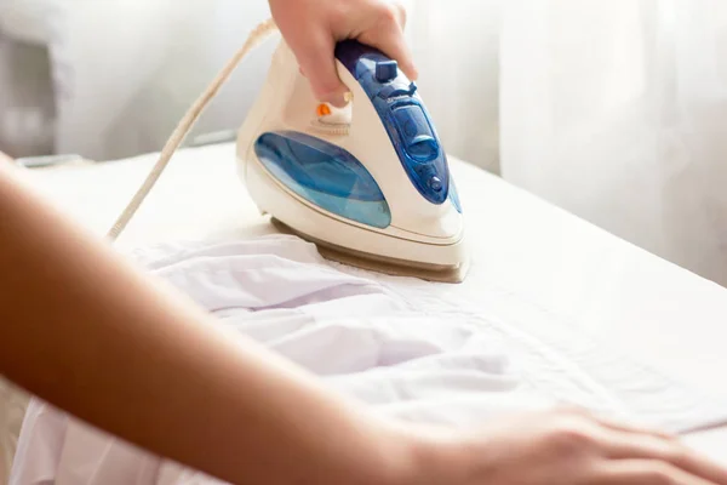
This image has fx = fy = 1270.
Judging by the image, how wide do you think the white iron body at pixel [371, 149] is? No need to be exact. 124 mm
Work out how far the white iron body at pixel [371, 149] is from the camera's viewpoint. No need to be exact. 1168 mm
